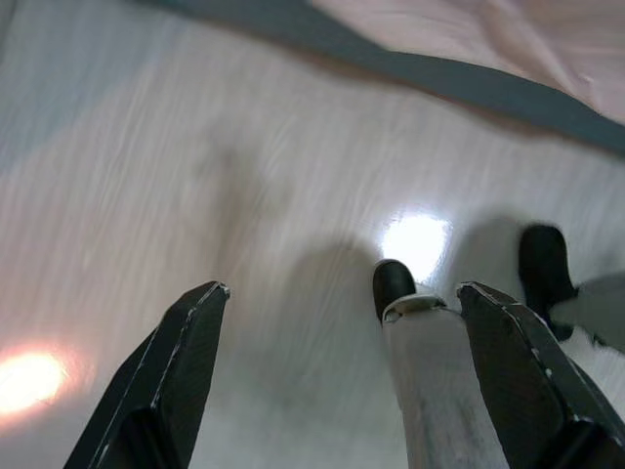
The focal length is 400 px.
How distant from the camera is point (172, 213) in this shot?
69.1cm

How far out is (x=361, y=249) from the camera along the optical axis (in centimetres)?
64.3

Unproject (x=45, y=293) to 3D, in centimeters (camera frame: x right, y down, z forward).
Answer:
(-51.0, 11.6, 74.3)

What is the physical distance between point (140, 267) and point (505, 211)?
0.622m

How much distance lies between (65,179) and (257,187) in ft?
1.232

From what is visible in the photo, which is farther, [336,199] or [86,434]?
[336,199]

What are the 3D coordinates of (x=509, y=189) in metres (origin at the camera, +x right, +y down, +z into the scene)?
(0.304, -0.068, 0.613)

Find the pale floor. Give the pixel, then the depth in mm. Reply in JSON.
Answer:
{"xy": [196, 176], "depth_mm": 683}

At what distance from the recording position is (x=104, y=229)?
2.350 ft

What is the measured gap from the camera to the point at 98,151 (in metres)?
0.721

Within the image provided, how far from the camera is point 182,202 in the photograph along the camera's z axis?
688 mm

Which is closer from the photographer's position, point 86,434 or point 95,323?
point 86,434

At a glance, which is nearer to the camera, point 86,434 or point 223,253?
point 86,434

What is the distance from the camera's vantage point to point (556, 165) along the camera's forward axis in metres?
0.604

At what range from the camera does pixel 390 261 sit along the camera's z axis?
0.623m

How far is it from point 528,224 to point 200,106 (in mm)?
571

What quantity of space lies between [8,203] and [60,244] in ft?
0.470

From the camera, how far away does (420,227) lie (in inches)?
24.79
